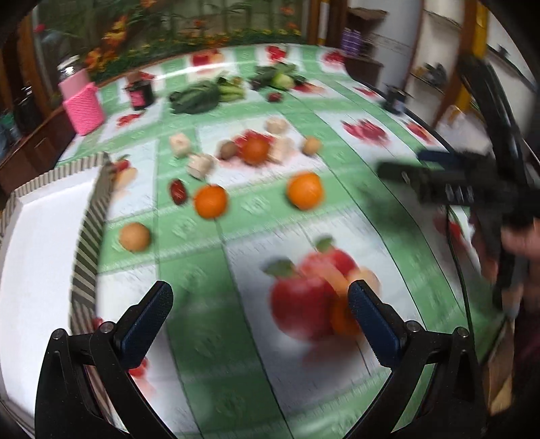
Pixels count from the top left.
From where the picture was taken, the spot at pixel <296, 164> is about 0.225 m away.
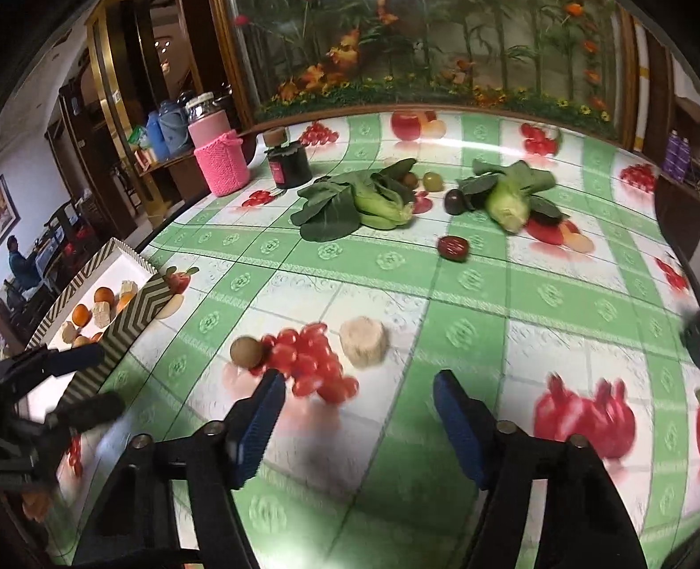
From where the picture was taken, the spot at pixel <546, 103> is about 0.692 m away.
